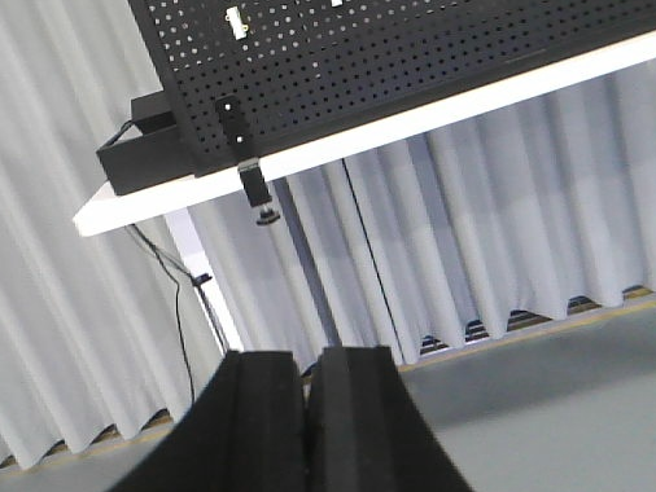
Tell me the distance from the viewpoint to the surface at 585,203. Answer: Its depth is about 1.61 meters.
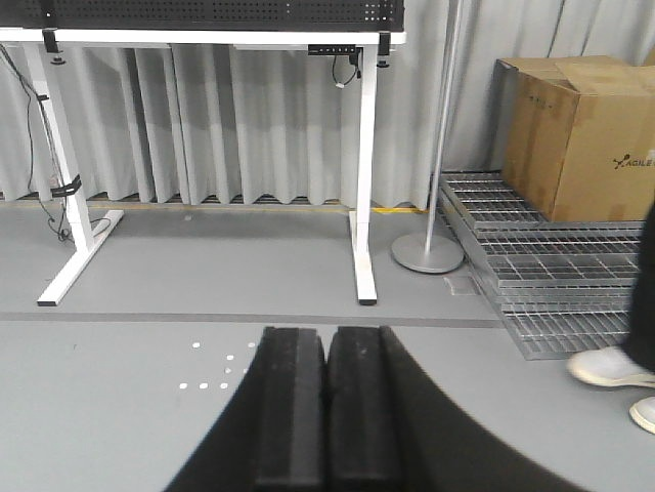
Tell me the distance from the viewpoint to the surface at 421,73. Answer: Its depth is about 2.03 meters.
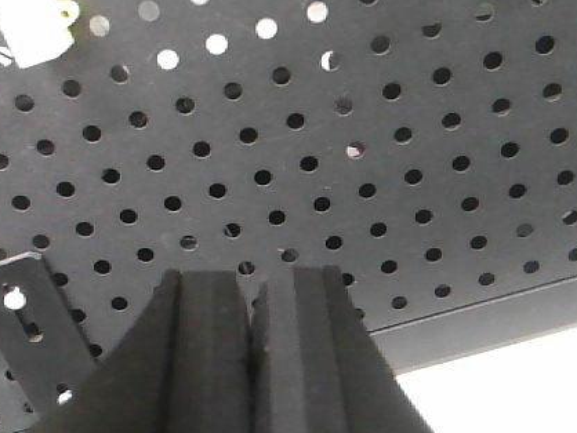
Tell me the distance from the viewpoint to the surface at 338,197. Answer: Its depth is about 0.23 meters.
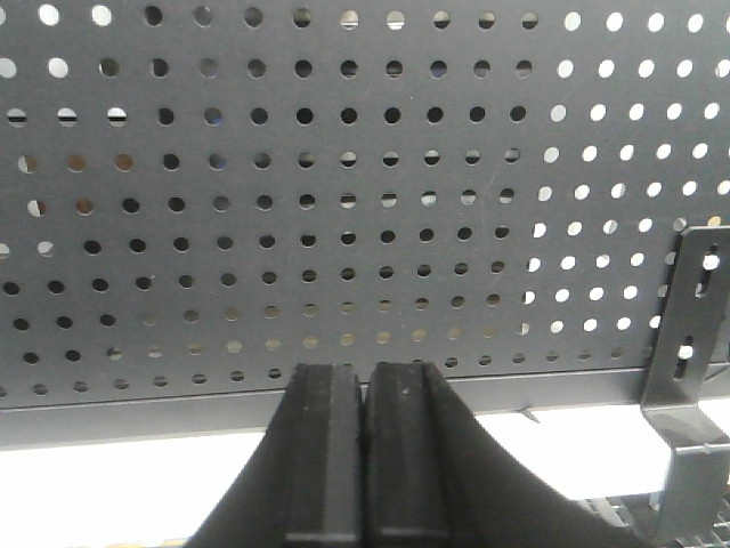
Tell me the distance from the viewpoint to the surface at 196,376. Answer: Its depth is about 0.24 meters.
